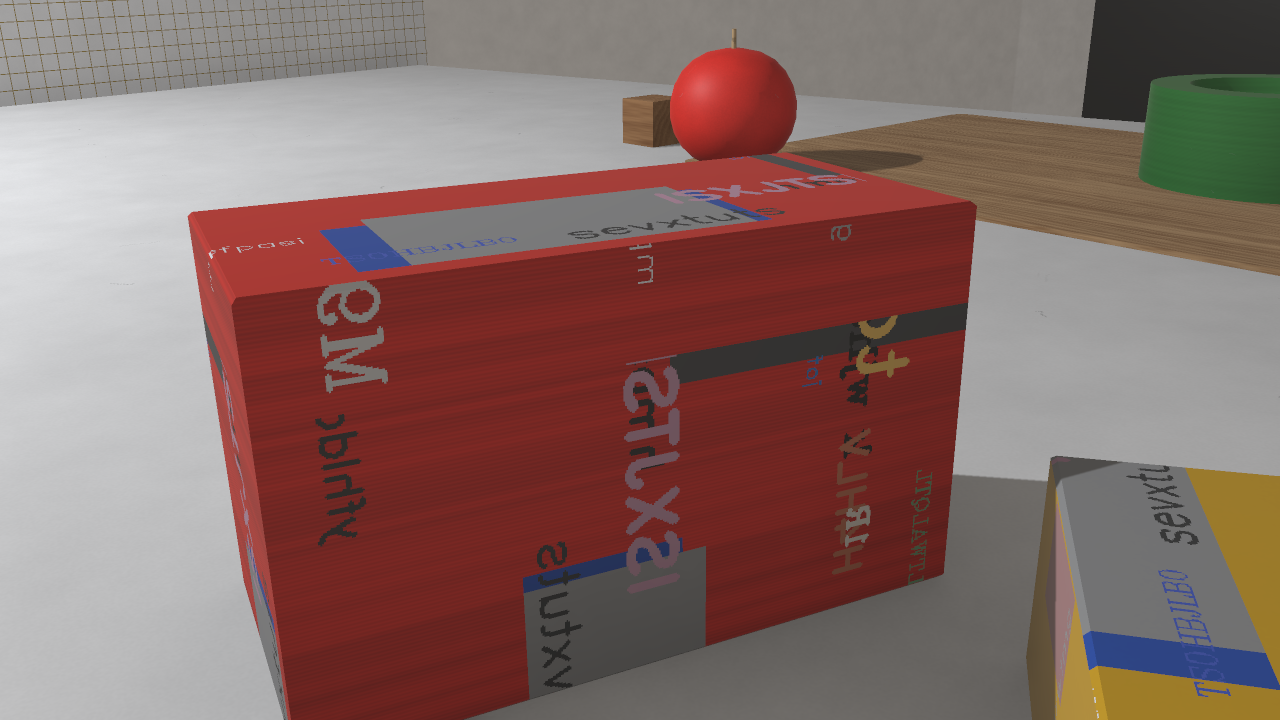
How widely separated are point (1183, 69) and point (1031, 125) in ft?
5.073

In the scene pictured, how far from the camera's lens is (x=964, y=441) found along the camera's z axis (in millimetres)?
279

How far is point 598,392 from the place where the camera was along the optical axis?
0.562 feet

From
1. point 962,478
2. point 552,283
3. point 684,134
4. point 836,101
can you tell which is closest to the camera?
point 552,283

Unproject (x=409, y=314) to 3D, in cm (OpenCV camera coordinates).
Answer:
(-3.2, -0.6, 15.4)

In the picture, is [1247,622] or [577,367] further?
[577,367]

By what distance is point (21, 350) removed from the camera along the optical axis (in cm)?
35.4

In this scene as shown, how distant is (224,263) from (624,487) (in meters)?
0.069

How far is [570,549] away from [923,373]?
7.1cm

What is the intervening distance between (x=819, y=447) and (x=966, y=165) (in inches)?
18.54

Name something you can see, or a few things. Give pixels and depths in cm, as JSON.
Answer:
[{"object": "block", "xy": [648, 121], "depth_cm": 70.6}]

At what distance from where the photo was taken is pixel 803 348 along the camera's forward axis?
0.186 metres

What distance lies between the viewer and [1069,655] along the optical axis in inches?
5.60

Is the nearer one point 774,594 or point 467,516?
point 467,516

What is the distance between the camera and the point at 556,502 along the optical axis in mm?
174

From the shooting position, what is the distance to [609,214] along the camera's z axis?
187 millimetres

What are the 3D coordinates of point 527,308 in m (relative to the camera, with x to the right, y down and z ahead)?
(-0.016, -0.007, 0.162)

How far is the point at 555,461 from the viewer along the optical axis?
0.172 metres
